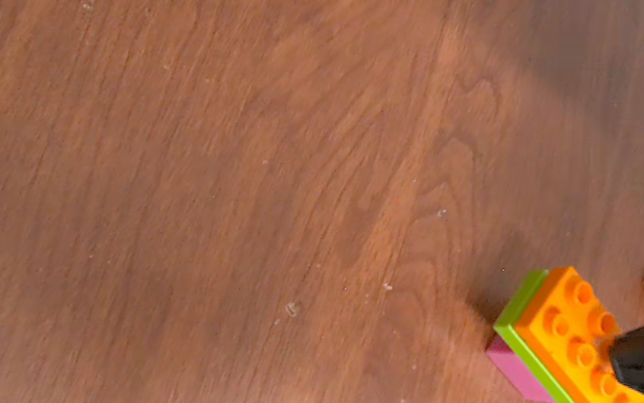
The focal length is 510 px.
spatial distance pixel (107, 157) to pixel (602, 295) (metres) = 0.24
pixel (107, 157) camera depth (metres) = 0.19
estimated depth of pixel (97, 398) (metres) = 0.17
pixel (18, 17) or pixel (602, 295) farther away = pixel (602, 295)
